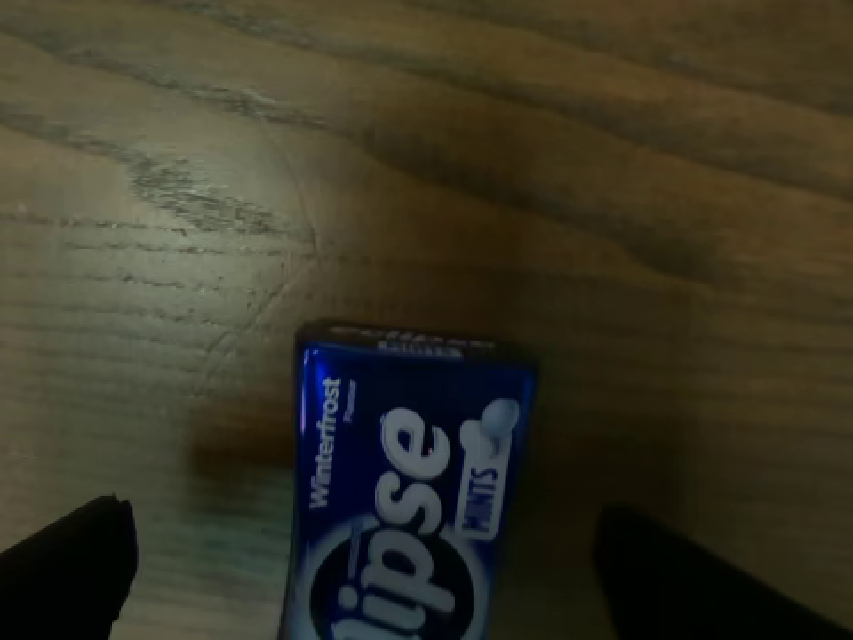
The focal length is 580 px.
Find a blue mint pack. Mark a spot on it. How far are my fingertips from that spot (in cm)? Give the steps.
Where the fingertips would meet: at (373, 504), depth ~ 9.9 cm
Blue mint pack: at (413, 399), depth ~ 9.0 cm
Forward = object depth - fingertip depth = 9.0 - 9.9 = -0.9 cm
Right of the fingertips ~ 0.6 cm
Down from the fingertips ~ -1.9 cm
Straight-line distance = sqrt(forward**2 + right**2 + down**2) = sqrt((-0.9)**2 + 0.6**2 + (-1.9)**2) = 2.2 cm
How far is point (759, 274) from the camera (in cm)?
11.1
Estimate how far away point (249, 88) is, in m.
0.11
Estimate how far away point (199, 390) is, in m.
0.12
